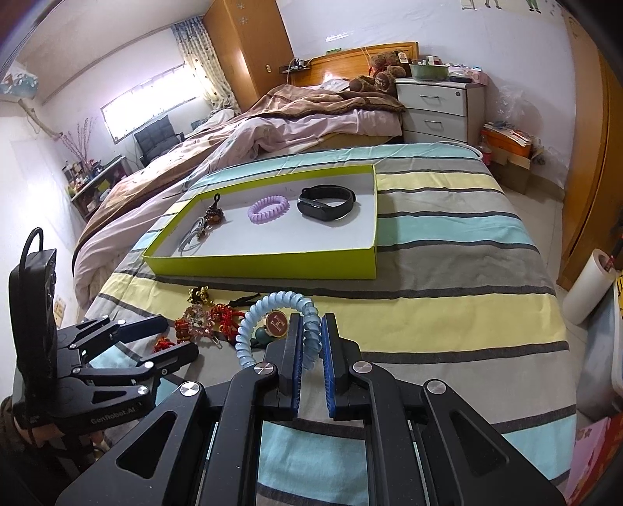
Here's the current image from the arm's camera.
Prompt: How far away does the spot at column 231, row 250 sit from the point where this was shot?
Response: 261 mm

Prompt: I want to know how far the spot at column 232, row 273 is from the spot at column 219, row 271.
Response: 15 mm

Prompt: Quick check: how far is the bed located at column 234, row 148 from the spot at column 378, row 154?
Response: 569 mm

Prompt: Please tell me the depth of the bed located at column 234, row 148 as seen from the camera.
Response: 731 mm

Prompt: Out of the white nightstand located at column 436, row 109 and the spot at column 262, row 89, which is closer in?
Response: the white nightstand located at column 436, row 109

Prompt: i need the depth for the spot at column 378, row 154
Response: 355 mm

